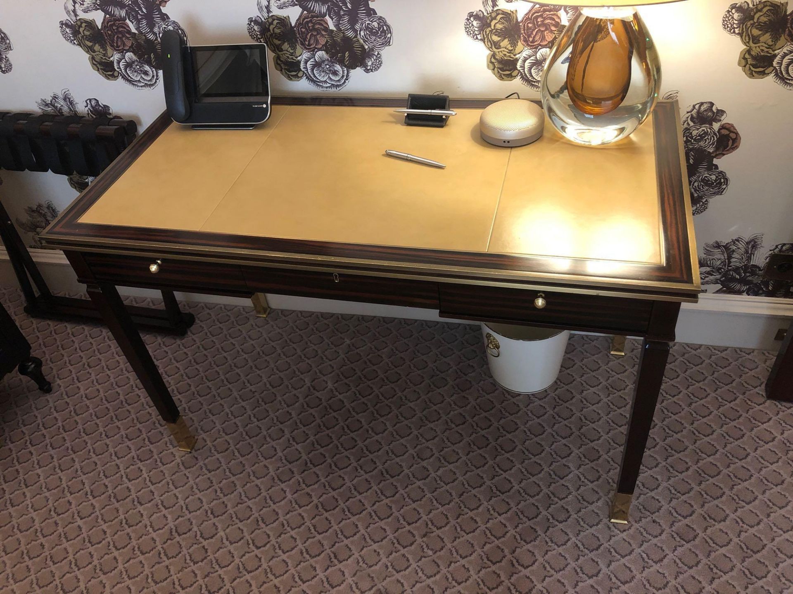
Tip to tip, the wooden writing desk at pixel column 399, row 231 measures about 1.29 m.
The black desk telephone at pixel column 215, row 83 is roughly 0.26 m across.
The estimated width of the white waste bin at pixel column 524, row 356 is 0.20 m.
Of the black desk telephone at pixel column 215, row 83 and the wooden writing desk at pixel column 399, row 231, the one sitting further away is the black desk telephone.
